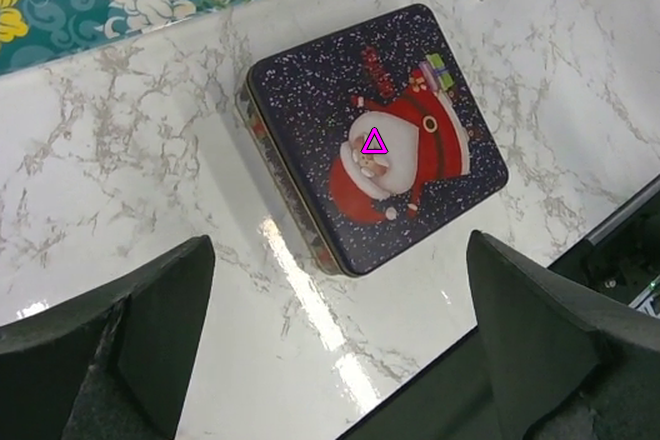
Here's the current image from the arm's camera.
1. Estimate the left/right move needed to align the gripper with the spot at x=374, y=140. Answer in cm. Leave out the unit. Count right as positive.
2.5
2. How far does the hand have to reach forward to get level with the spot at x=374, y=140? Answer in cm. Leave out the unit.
17.6
